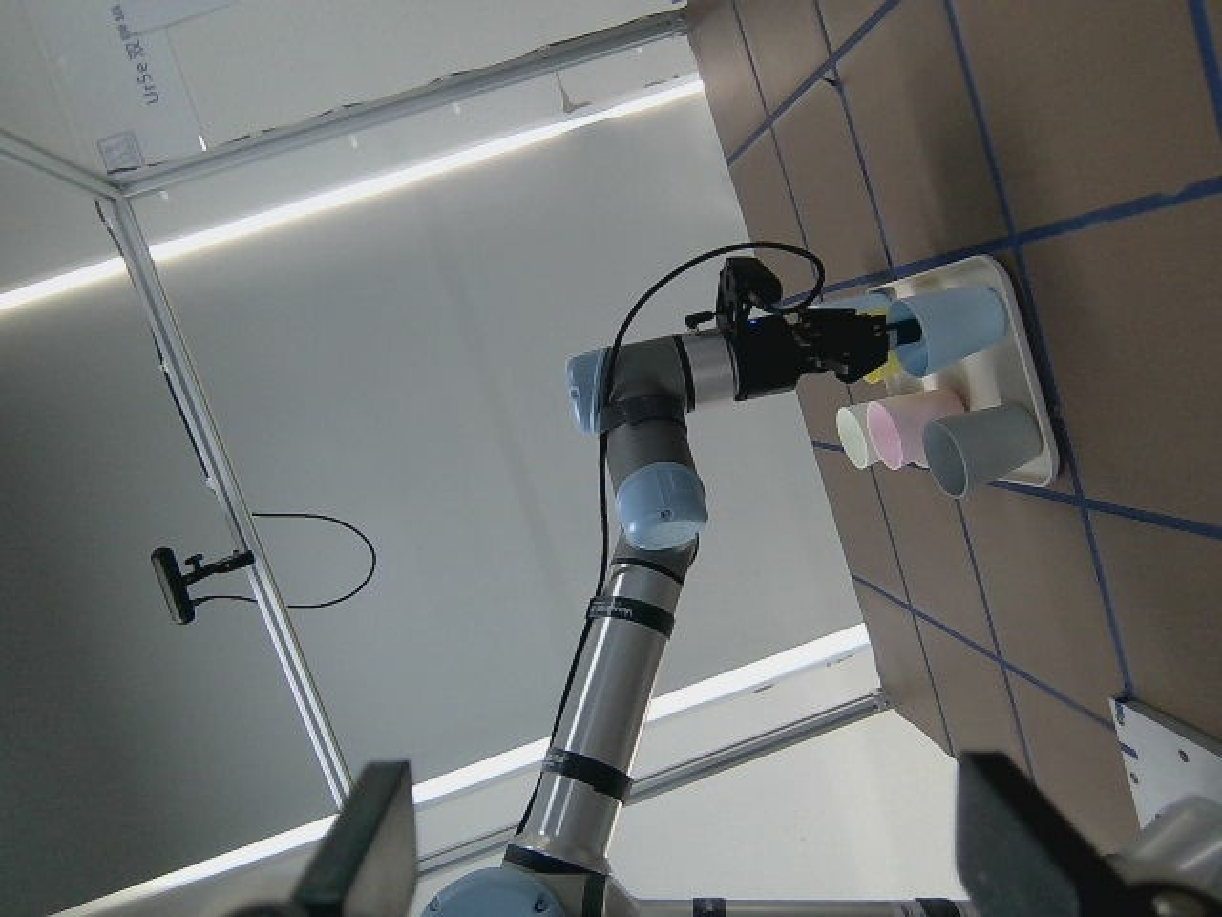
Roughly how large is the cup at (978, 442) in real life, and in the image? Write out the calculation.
Physical size ≈ 10.0 cm
Edges: (931, 468), (1029, 416)
Apparent size = sqrt((1029 - 931)^2 + (468 - 416)^2) = 111 px
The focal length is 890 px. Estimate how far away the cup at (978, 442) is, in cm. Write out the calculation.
Distance from the camera = focal length * physical size / apparent size = 890 * 10.0 / 111 = 80.2 cm
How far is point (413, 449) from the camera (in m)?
2.650
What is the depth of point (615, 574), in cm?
84.1
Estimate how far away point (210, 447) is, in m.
1.401
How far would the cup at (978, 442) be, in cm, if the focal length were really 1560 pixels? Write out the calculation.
Distance from the camera = focal length * physical size / apparent size = 1560 * 10.0 / 111 = 140.5 cm
